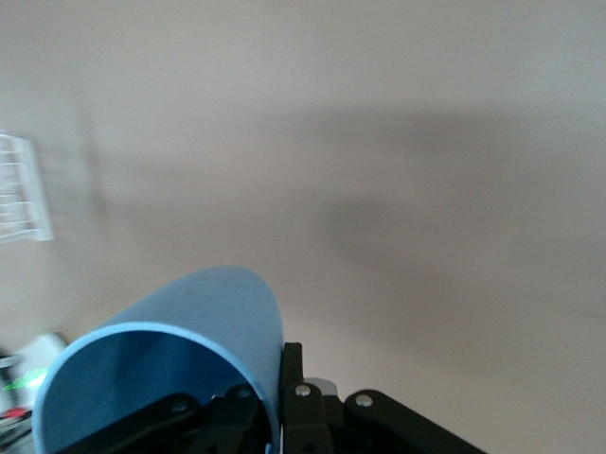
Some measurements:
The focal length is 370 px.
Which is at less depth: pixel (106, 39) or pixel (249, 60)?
Pixel (249, 60).

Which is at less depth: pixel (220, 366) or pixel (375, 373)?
Pixel (220, 366).

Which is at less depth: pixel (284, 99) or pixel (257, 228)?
Pixel (284, 99).

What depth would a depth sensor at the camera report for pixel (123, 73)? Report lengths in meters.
0.494 m.

